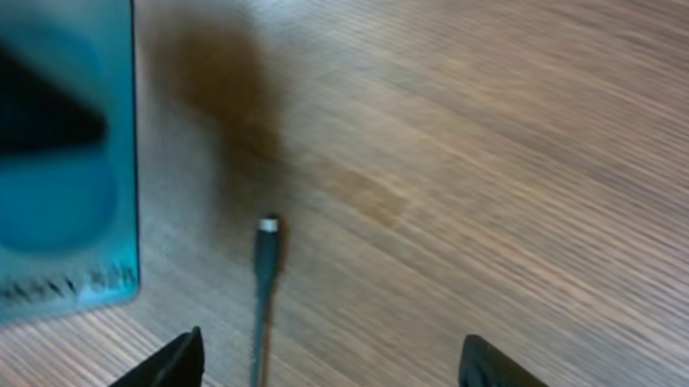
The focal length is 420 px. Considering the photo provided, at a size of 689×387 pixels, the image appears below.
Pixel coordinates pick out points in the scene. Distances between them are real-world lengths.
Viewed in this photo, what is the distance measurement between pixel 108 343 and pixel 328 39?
0.215 metres

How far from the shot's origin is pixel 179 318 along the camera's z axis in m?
0.226

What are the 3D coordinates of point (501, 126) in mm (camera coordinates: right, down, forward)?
(65, -27, 174)

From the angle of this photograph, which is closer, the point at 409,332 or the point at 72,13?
the point at 72,13

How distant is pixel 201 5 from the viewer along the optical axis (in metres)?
0.207

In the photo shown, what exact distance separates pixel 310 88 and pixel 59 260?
5.00 inches

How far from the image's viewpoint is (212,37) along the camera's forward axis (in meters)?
0.207

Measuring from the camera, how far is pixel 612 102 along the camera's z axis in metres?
0.163

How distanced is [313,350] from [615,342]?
0.430 feet

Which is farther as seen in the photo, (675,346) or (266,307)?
(266,307)

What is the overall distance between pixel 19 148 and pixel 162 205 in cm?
8.3

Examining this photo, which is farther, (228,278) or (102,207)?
(228,278)

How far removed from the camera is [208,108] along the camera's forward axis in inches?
8.27

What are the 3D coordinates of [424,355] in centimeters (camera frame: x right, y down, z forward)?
(3.7, 7.4, 19.0)

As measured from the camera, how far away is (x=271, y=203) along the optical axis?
8.05 inches

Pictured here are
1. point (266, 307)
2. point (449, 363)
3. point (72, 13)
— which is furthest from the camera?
point (266, 307)

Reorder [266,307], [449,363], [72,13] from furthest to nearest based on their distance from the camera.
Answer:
[266,307] → [449,363] → [72,13]

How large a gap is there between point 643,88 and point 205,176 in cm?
19.5

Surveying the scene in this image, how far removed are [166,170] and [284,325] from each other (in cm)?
10.3

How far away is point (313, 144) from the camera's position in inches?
7.74

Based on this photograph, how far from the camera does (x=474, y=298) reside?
182 mm

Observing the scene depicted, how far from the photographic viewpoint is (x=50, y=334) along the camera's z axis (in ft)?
0.837

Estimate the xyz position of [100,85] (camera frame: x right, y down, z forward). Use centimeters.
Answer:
(-9.5, -4.2, 15.9)
